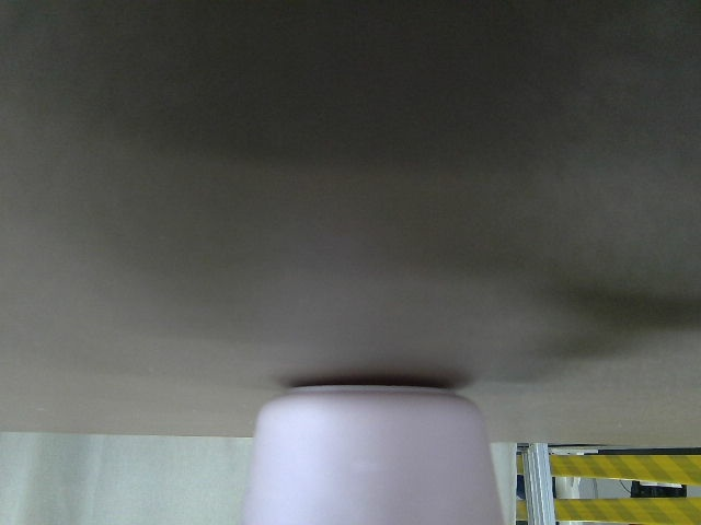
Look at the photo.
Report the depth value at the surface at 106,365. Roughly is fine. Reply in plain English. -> The depth is 12 cm.
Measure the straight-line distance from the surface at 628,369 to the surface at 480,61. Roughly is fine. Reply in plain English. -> 11 cm or so.
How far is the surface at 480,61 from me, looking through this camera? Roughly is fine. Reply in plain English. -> I'd say 3 cm.
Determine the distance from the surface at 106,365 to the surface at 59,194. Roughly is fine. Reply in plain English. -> I get 9 cm.
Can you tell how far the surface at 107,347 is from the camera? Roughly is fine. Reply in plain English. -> It's 10 cm away.
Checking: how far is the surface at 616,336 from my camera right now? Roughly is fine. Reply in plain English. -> Approximately 9 cm.
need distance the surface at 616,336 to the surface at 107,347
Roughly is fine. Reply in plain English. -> Looks like 10 cm.
